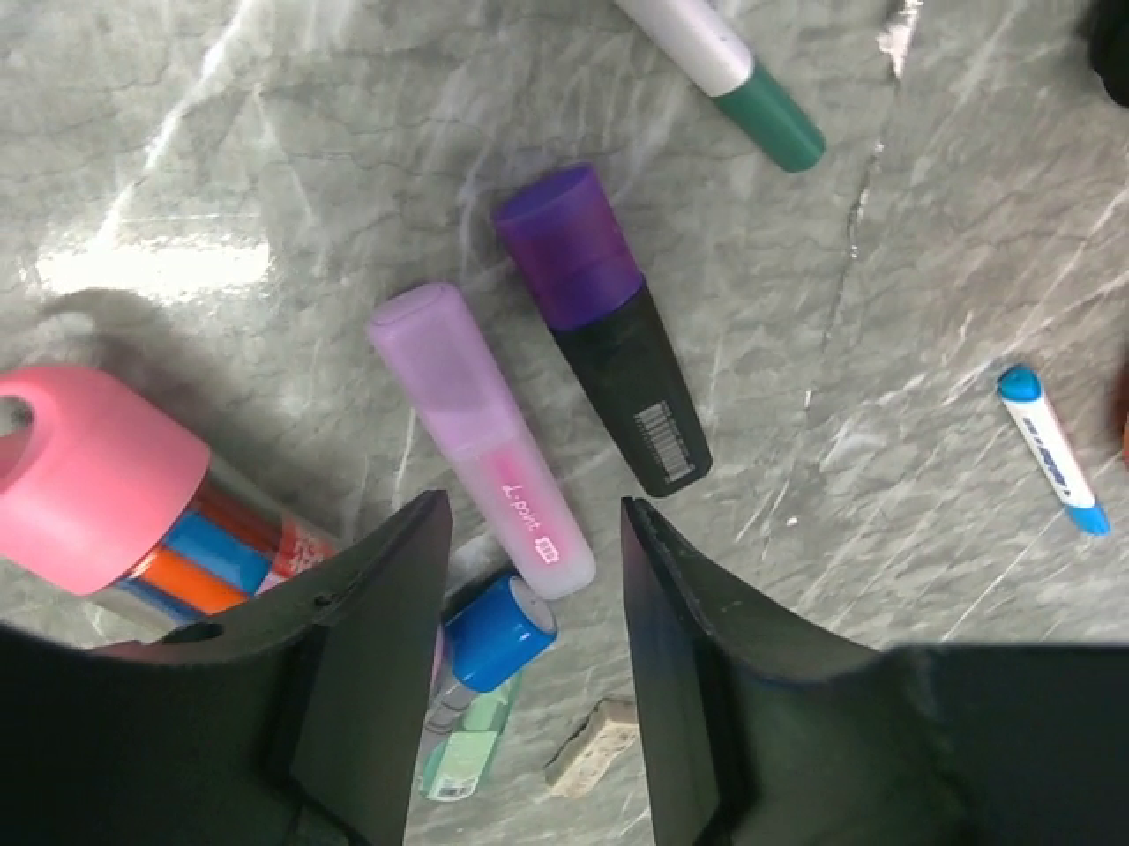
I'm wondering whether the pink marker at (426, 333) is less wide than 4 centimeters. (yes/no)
yes
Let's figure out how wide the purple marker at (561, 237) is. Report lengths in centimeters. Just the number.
2.6
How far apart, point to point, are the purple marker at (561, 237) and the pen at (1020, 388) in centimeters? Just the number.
18.4
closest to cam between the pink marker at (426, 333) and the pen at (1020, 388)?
pink marker
